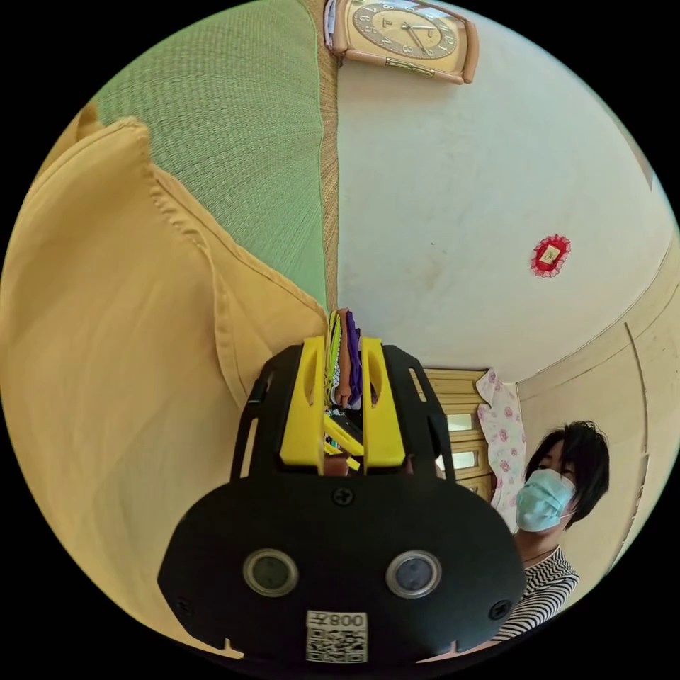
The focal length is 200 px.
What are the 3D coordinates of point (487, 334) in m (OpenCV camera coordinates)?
(1.233, -0.118, 1.443)

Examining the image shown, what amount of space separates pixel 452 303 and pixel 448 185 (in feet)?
2.554

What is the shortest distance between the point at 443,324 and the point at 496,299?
17.30 inches

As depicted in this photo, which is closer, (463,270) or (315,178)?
(315,178)

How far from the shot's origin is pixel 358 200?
0.675 m

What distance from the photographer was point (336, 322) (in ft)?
3.412

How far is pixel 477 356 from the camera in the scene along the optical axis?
183.7cm

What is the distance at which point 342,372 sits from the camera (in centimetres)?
94.8

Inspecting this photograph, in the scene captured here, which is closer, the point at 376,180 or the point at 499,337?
the point at 376,180

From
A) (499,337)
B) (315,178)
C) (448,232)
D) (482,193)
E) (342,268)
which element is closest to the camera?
(315,178)

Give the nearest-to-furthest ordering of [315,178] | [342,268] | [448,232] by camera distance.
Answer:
[315,178] < [448,232] < [342,268]

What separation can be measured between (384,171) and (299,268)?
22.41 inches

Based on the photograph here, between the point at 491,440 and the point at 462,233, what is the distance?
2.054 metres

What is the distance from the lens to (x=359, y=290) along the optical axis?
3.821 ft

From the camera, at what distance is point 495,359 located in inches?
72.65

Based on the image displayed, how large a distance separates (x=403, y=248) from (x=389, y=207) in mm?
222

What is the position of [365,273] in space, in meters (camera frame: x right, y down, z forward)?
(0.122, -0.410, 1.039)

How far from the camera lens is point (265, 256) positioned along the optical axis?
21.9 centimetres

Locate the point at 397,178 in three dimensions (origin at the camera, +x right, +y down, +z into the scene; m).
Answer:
(0.201, -0.629, 0.567)

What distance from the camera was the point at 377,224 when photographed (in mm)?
769

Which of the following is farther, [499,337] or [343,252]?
[499,337]

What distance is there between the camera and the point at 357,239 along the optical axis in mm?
849

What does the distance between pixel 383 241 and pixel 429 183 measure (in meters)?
0.340
